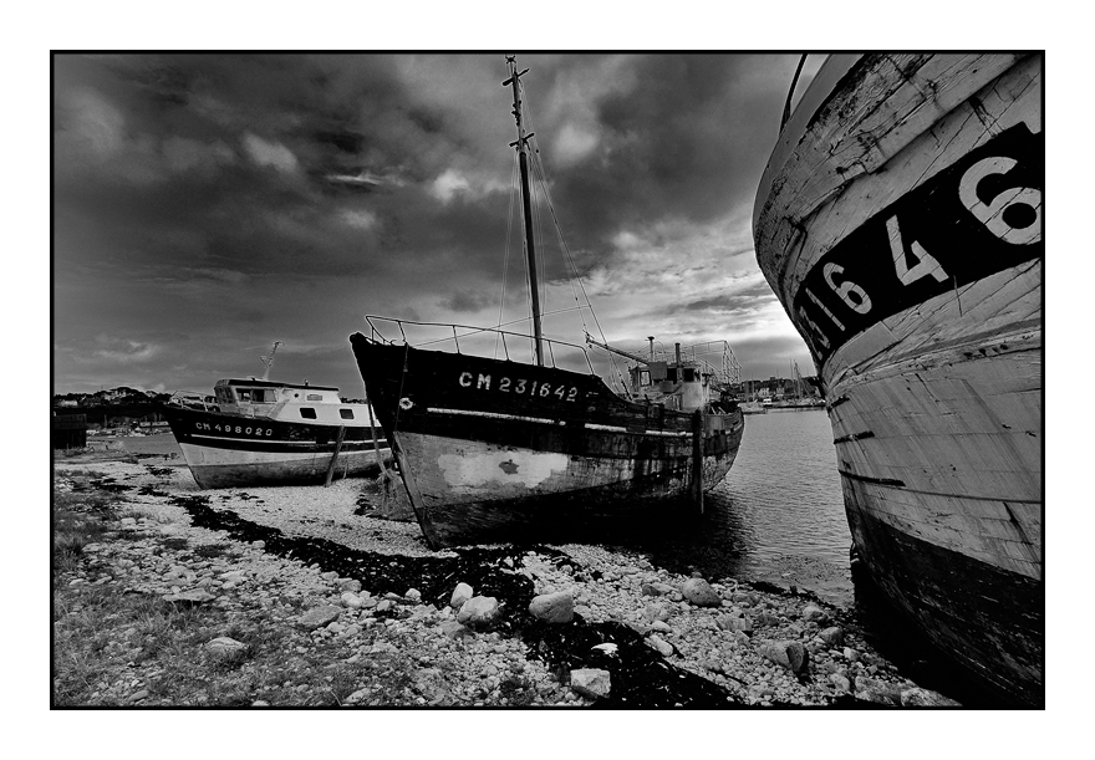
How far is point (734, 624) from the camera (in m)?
4.508
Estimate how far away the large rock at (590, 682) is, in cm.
318.2
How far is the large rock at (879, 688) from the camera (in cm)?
342.8
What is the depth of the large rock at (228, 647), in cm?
351.4
